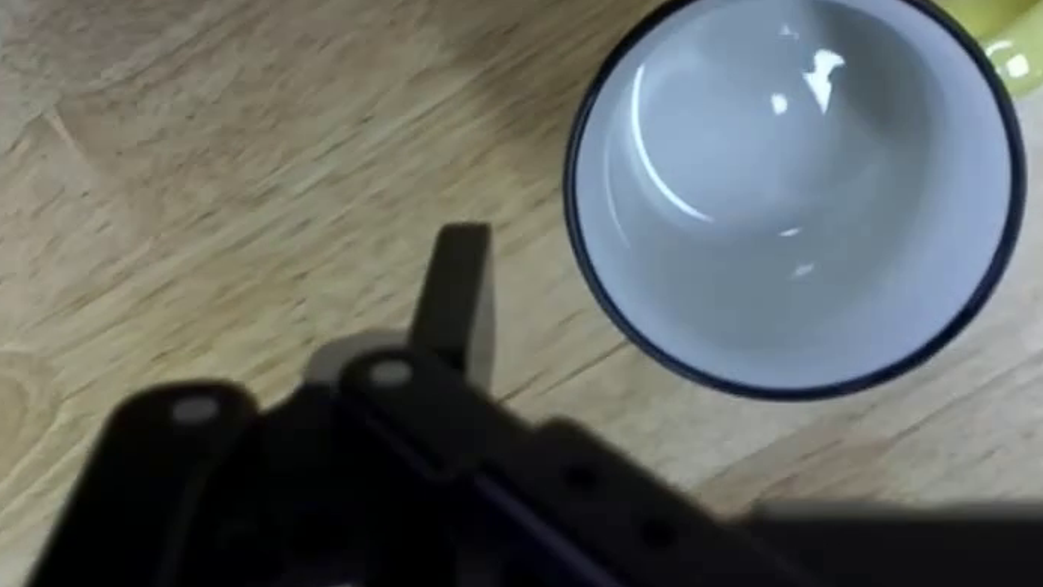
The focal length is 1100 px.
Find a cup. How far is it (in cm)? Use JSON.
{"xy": [793, 170], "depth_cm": 30.6}
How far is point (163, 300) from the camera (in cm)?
34.0
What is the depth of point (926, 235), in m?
0.263
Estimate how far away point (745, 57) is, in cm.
29.8
